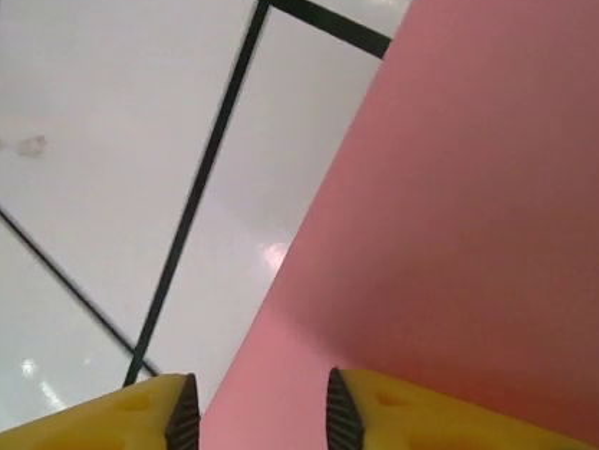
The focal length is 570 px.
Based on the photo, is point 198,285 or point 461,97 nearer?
point 461,97

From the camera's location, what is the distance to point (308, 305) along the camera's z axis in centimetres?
12.0

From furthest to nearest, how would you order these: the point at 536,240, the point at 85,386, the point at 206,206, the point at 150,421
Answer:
the point at 85,386 > the point at 206,206 > the point at 536,240 > the point at 150,421

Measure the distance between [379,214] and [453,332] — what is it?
2.4cm

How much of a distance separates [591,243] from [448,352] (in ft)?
0.098

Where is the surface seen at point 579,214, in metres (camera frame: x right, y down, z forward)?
(0.042, -0.002, 0.089)

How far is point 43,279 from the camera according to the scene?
17.4 centimetres

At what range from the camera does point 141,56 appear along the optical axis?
13.4 centimetres

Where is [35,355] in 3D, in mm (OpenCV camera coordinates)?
(-88, 44, 184)

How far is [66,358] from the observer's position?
17.4cm

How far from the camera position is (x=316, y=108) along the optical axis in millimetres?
111

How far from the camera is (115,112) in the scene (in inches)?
5.61

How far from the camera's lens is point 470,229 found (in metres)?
0.098

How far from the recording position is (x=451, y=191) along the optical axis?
98mm

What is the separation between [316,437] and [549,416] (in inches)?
1.90

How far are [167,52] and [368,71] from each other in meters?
0.052

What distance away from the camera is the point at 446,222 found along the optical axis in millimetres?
100

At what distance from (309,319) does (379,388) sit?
0.122 feet

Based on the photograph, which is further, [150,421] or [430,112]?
[430,112]

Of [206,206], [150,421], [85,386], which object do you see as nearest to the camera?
[150,421]

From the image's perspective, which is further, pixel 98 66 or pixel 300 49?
pixel 98 66

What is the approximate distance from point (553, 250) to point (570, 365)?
0.018 metres

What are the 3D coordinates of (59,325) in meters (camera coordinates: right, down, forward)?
(-0.075, 0.031, 0.173)
